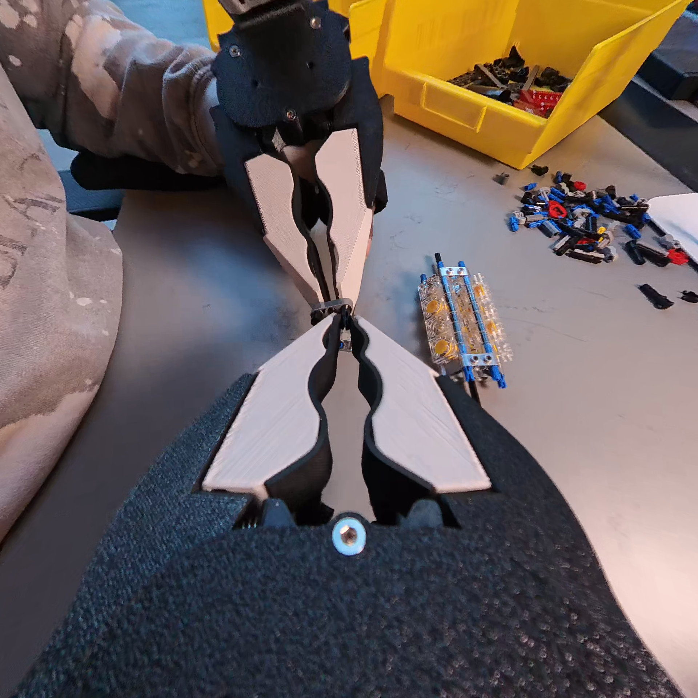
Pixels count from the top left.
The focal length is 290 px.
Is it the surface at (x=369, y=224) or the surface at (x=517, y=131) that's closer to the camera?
surface at (x=369, y=224)
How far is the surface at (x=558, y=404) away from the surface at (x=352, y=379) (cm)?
13.3
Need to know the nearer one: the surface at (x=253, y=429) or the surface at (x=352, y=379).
surface at (x=253, y=429)
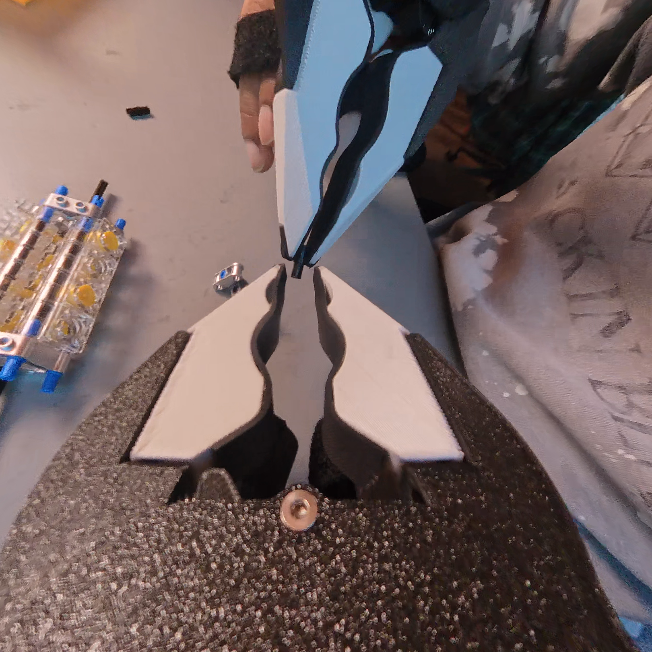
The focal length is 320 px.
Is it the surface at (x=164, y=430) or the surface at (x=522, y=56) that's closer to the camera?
surface at (x=164, y=430)
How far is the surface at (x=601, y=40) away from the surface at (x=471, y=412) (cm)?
35.6
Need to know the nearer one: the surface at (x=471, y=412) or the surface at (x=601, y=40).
surface at (x=471, y=412)
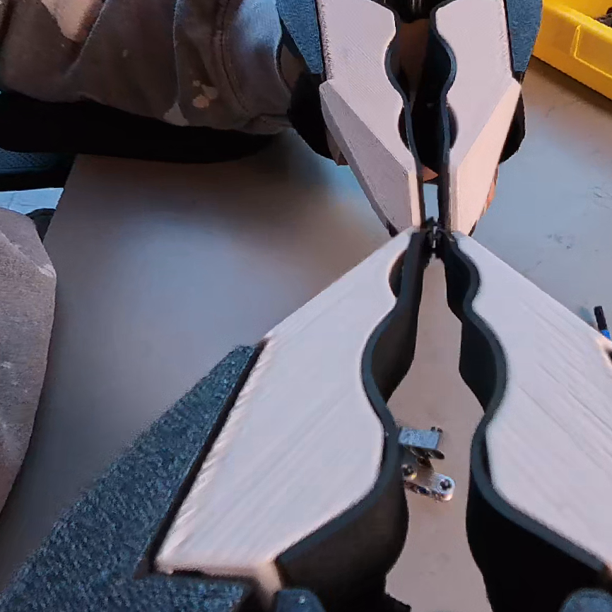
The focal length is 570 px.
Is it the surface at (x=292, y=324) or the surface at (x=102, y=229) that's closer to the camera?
surface at (x=292, y=324)
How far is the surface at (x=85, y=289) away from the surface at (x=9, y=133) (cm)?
13.8
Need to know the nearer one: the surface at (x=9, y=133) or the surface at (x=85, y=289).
surface at (x=85, y=289)
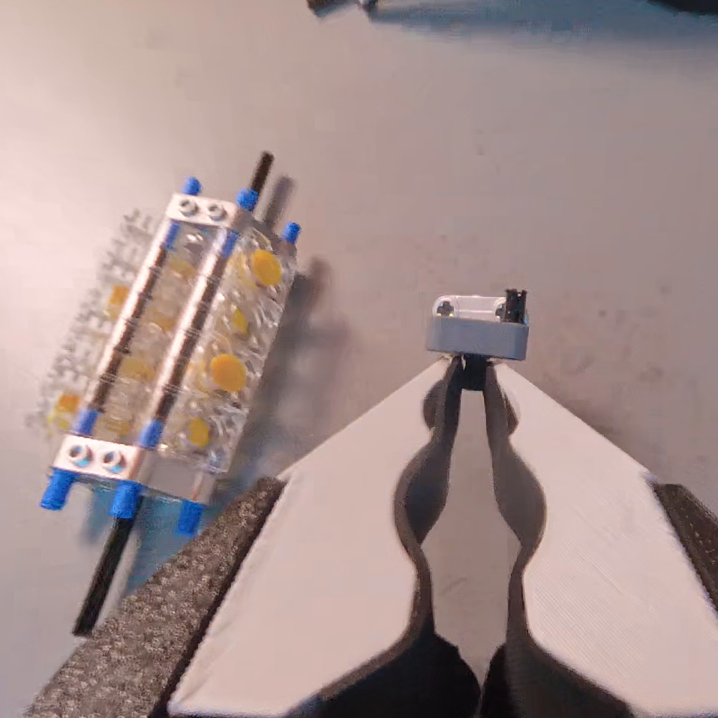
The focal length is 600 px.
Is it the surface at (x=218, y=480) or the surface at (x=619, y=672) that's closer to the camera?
surface at (x=619, y=672)
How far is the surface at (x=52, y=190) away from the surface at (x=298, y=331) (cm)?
10.0
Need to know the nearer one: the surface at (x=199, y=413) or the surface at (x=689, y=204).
surface at (x=199, y=413)
